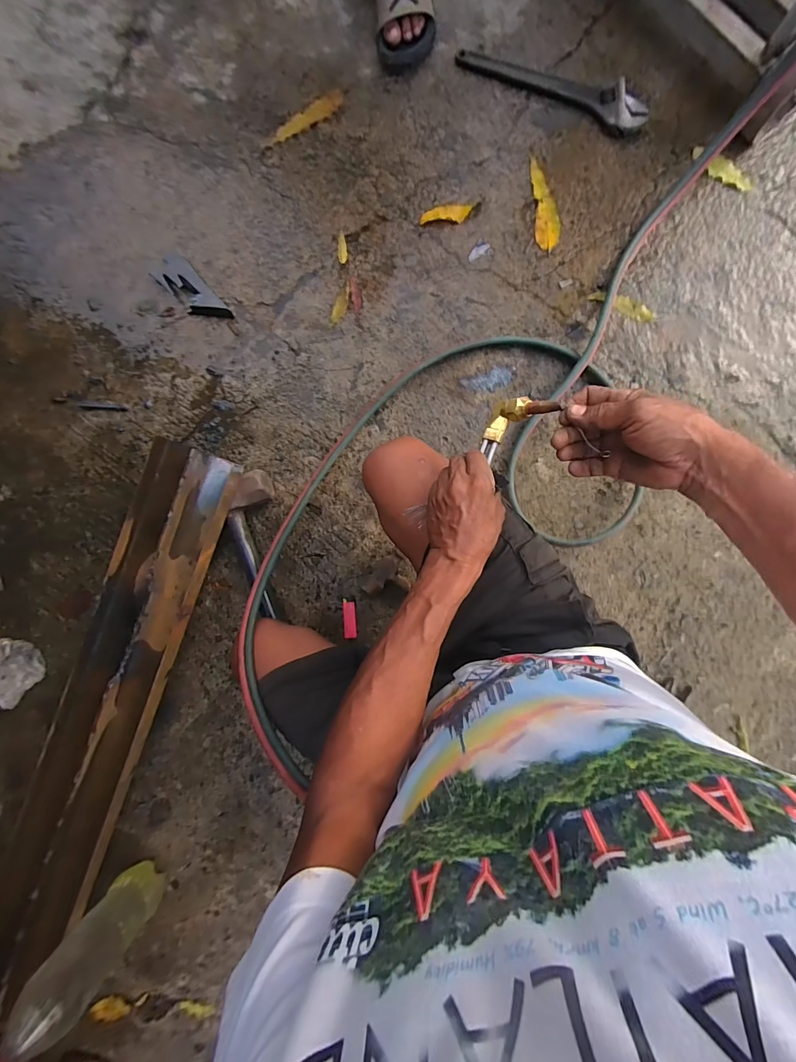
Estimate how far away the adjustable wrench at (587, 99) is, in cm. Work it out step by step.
Opposite edges: (459, 49), (642, 129)
True size across the line of sight: about 36.5 cm
Apparent size = sqrt((642 - 459)^2 + (129 - 49)^2) = 200 px
Focal length: about 400 px
Depth = focal length * true size / apparent size = 400 * 36.5 / 200 = 73.0 cm
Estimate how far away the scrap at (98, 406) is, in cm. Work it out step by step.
Opposite edges: (75, 405), (128, 407)
True size across the line of sight: about 10.4 cm
Apparent size = sqrt((128 - 75)^2 + (407 - 405)^2) = 53 px
Depth = focal length * true size / apparent size = 400 * 10.4 / 53 = 78.5 cm
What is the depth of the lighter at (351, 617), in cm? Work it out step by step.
Opposite edges: (348, 599), (351, 639)
True size across the line of sight: about 7.6 cm
Apparent size = sqrt((351 - 348)^2 + (639 - 599)^2) = 40 px
Depth = focal length * true size / apparent size = 400 * 7.6 / 40 = 76.0 cm
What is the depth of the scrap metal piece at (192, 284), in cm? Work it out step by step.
Opposite edges: (167, 256), (231, 319)
True size across the line of sight: about 17.5 cm
Apparent size = sqrt((231 - 167)^2 + (319 - 256)^2) = 90 px
Depth = focal length * true size / apparent size = 400 * 17.5 / 90 = 77.8 cm
